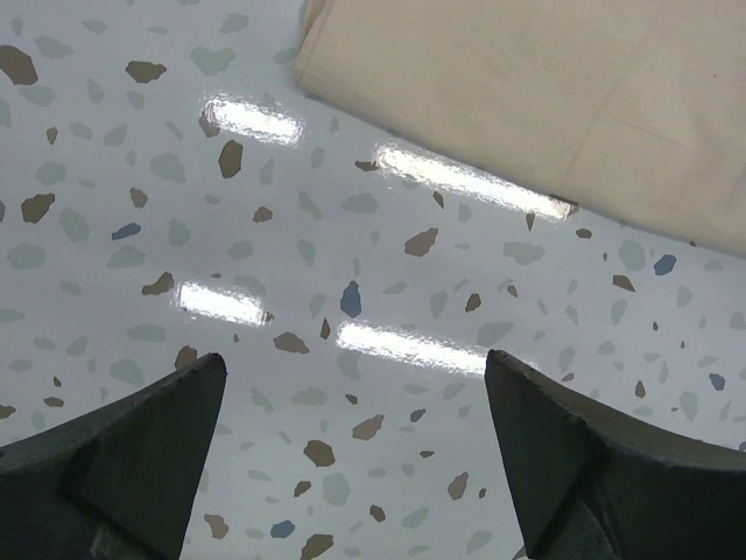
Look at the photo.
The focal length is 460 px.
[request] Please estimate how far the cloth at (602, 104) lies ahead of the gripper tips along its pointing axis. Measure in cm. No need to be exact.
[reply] about 15 cm
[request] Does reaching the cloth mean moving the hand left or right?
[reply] right
